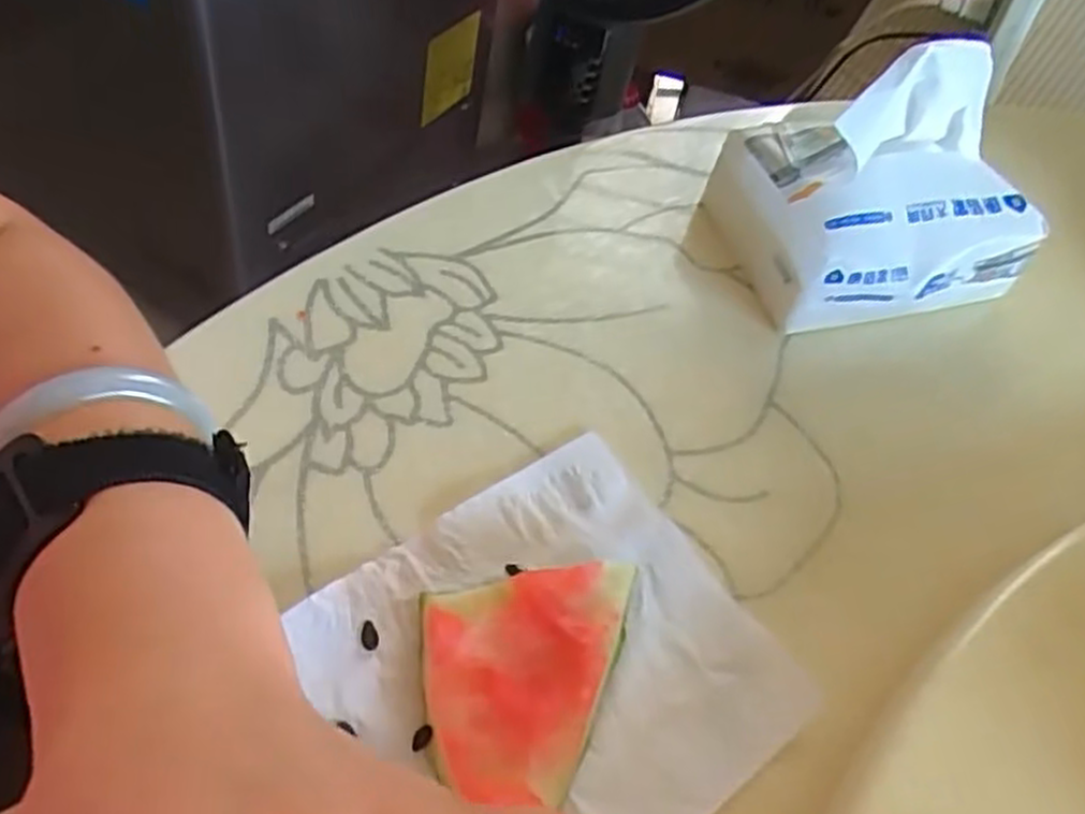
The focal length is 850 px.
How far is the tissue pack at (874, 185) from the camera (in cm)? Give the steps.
Edges: (701, 198), (985, 110)
Actual span ≈ 14.3 cm
Apparent span = √((985 - 701)² + (198 - 110)²) = 297 px
Depth = focal length · actual span / apparent span = 850 · 14.3 / 297 = 40.9 cm
